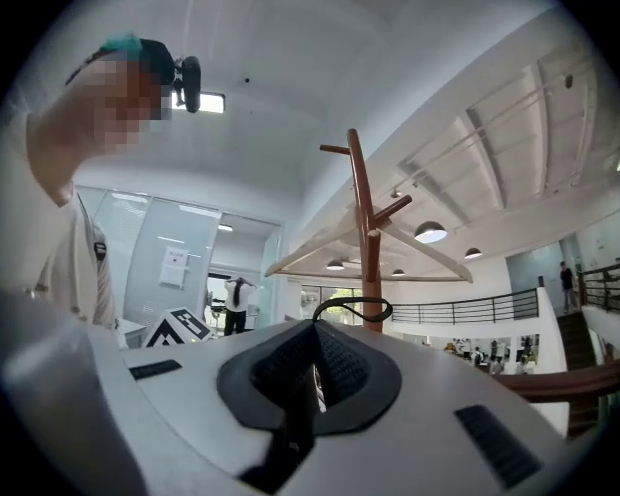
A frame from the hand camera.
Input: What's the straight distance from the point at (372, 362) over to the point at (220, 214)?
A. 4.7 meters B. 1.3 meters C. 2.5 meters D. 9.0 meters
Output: C. 2.5 meters
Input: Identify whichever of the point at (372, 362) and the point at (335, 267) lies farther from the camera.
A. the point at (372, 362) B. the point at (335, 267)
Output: B. the point at (335, 267)
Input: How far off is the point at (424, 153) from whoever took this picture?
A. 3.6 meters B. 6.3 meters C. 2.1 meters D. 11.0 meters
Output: C. 2.1 meters
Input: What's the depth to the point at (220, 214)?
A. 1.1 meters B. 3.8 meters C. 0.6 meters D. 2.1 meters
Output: D. 2.1 meters
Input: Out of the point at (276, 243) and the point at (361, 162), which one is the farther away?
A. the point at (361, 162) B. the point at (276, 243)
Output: B. the point at (276, 243)
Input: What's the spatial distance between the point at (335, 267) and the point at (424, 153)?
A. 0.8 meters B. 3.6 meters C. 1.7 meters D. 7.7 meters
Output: B. 3.6 meters
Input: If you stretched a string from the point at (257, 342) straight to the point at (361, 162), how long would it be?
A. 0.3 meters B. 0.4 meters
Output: B. 0.4 meters
